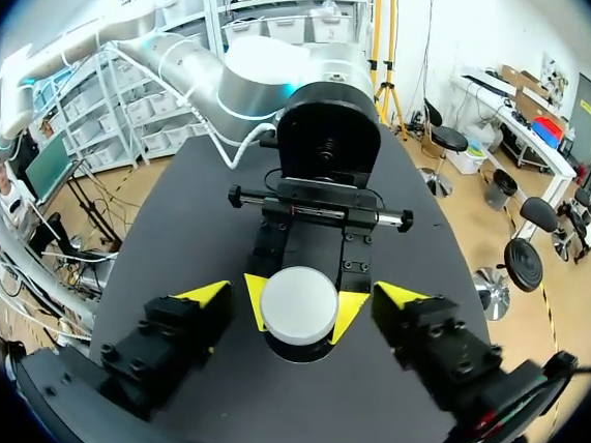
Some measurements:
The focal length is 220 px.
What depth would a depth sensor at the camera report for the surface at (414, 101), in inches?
74.1 in.
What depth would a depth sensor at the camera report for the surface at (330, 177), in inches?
6.3 in.
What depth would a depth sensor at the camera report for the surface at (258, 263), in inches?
5.5 in.
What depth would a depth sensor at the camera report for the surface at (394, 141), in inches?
21.8 in.
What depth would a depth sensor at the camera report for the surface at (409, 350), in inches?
2.4 in.
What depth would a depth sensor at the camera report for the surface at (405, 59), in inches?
59.5 in.
